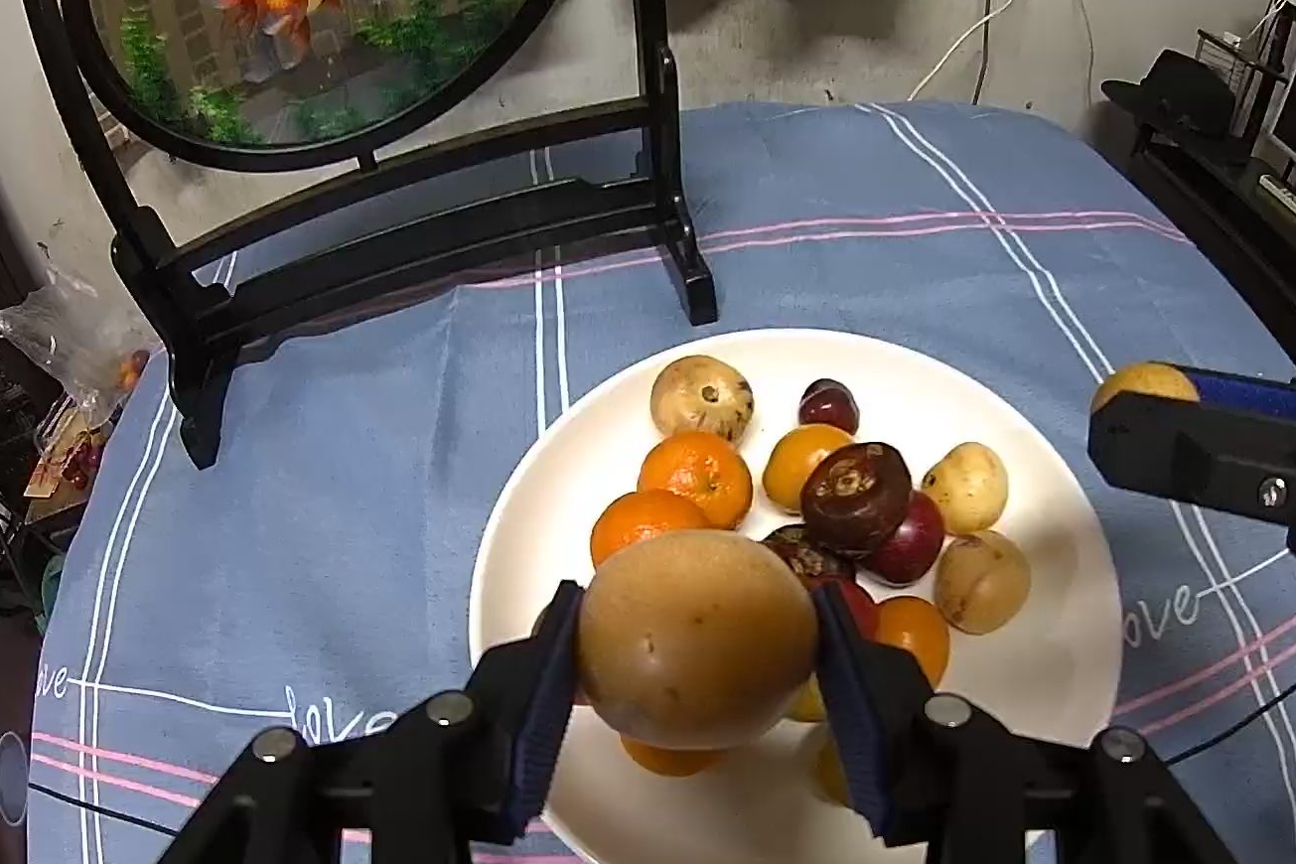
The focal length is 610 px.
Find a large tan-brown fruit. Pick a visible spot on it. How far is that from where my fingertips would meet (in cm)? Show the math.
Where the fingertips would meet: at (694, 596), depth ≈ 13.1 cm
Large tan-brown fruit: at (697, 637), depth ≈ 9.4 cm
Forward = object depth - fingertip depth = 9.4 - 13.1 = -3.7 cm
Right of the fingertips ≈ 0.1 cm
Down from the fingertips ≈ -0.3 cm
Straight-line distance = sqrt(forward^2 + right^2 + down^2) = sqrt((-3.7)^2 + 0.1^2 + (-0.3)^2) = 3.7 cm
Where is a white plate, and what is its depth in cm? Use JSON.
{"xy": [1044, 651], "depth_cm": 20.7}
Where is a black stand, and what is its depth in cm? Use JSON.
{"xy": [417, 245], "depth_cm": 33.5}
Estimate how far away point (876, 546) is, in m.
0.20
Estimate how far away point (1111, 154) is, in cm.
102.6
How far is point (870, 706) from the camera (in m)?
0.08
